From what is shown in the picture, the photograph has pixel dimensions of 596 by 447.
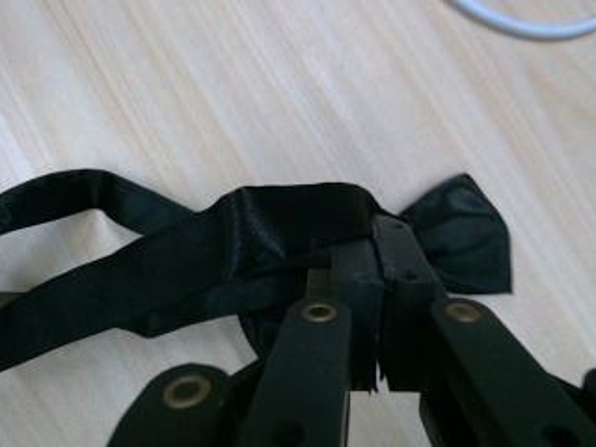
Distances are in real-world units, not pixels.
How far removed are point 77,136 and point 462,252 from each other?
0.492 ft

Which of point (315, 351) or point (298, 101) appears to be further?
point (298, 101)

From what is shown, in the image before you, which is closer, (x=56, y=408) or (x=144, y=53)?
(x=56, y=408)

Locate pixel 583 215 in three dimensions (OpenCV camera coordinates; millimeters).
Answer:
(124, -4, 165)

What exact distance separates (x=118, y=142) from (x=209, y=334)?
0.078 meters

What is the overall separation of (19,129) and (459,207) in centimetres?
16.5

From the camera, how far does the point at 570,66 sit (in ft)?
0.586

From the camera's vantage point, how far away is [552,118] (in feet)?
0.565

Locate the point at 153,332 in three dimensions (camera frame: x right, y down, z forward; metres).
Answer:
(-0.047, 0.036, 0.138)

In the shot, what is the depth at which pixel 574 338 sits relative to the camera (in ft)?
0.505

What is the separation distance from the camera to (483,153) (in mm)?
166

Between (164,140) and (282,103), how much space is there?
1.84 inches

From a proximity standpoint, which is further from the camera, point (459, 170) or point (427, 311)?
point (459, 170)

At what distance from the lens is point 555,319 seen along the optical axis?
155 millimetres

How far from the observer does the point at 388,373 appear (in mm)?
80

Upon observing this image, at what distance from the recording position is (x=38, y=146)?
150 mm

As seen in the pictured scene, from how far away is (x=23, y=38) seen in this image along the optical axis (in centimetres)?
15.8
